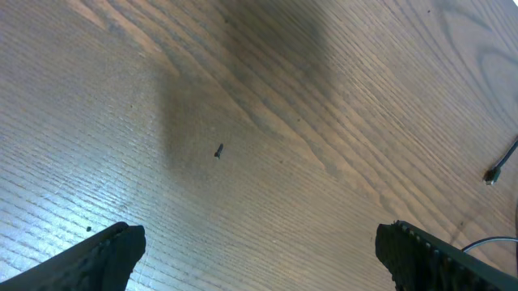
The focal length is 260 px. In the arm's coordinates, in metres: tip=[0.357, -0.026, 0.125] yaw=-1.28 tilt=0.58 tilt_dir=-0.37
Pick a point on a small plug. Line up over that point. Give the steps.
Small plug: at (491, 175)
Where the gripper would land: (199, 184)
Gap right in the image ≈ 0.388 m
Gap up in the image ≈ -0.003 m
Image right, in the arm's axes = (cos(yaw), sin(yaw)) = (cos(-1.28), sin(-1.28)) = (0.287, -0.958)
Image up, in the arm's axes = (-sin(yaw), cos(yaw)) = (0.958, 0.287)
Move = gap right · image right + gap up · image up = 0.388 · (0.287, -0.958) + (-0.003) · (0.958, 0.287) = (0.108, -0.373) m
Goal = tip + move = (0.357, -0.026) + (0.108, -0.373) = (0.465, -0.399) m
Distance to move = √(0.108² + (-0.373)²) = 0.388 m
Already lined up (within 0.02 m)? 0.388 ≥ 0.02, so no
